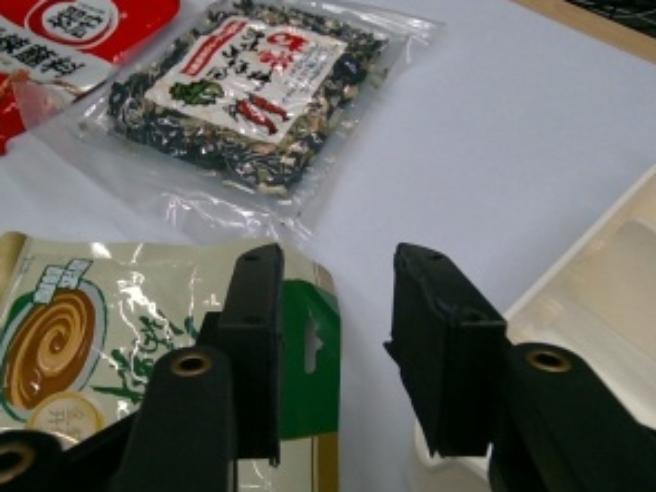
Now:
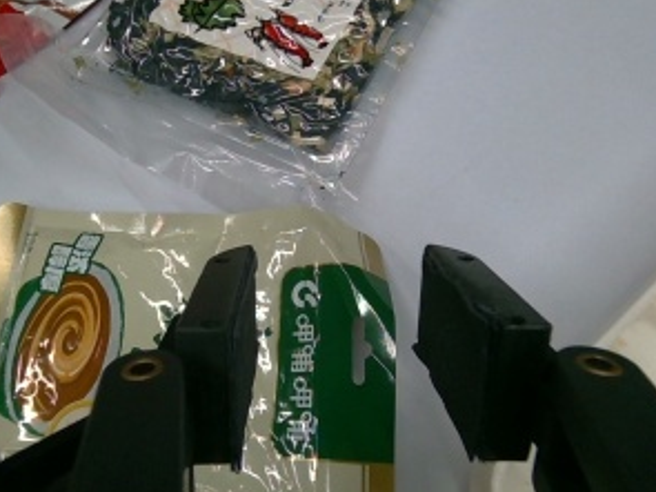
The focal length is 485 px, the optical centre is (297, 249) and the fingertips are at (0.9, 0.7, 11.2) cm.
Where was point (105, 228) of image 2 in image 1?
[94, 254]
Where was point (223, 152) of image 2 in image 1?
[201, 194]
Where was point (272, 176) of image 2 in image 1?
[241, 215]
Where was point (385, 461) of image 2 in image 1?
[331, 433]
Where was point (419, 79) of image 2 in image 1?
[363, 146]
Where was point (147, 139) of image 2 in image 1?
[137, 183]
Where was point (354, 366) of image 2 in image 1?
[306, 358]
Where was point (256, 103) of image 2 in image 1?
[230, 160]
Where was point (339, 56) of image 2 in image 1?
[299, 127]
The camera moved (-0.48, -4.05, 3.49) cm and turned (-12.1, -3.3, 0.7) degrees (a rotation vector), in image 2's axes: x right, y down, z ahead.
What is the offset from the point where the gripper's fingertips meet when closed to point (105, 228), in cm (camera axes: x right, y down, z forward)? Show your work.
Match in image 1: (94, 254)
Lens distortion: small
With the camera's turn undone = (94, 254) rotated by (12.1, 3.3, -0.7) degrees = (122, 154)
Disparity in y = 154 - 228 = -74 px
Pixels from centre = 154 - 249 = -95 px
Depth = (focal length × move down - pixels from centre × move ahead) / disparity = (485 × (-4.05) - (-95) × 3.49) / (-74) = (-1964.25 - (-331.55)) / (-74) = -1632.7 / (-74) = 22.1 cm
Right of the camera = (x - centre x) × depth / focal length = (105 - 297) × 22.1 / 485 = -8.7 cm
Down from the camera = (y - centre y) × depth / focal length = (228 - 249) × 22.1 / 485 = -1.0 cm
Offset = (right, down, depth) - fingertips = (-8.7, -1.0, 22.1) - (0.9, 0.7, 11.2) = (-9.6, -1.7, 10.9) cm
If I closed now, would that point be between the fingertips? no
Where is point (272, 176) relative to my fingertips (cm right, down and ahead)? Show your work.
Match in image 1: (241, 215)
Lens distortion: small
With the camera's turn undone = (241, 215) rotated by (12.1, 3.3, -0.7) degrees = (267, 110)
Disparity in y = 110 - 176 = -66 px
Pixels from centre = 110 - 249 = -139 px
Depth = (focal length × move down - pixels from centre × move ahead) / disparity = (485 × (-4.05) - (-139) × 3.49) / (-66) = (-1964.25 - (-485.11)) / (-66) = -1479.14 / (-66) = 22.4 cm
Right of the camera = (x - centre x) × depth / focal length = (272 - 297) × 22.4 / 485 = -1.2 cm
Down from the camera = (y - centre y) × depth / focal length = (176 - 249) × 22.4 / 485 = -3.4 cm
Offset = (right, down, depth) - fingertips = (-1.2, -3.4, 22.4) - (0.9, 0.7, 11.2) = (-2.1, -4.1, 11.2) cm
If I closed now, would that point be between the fingertips? no
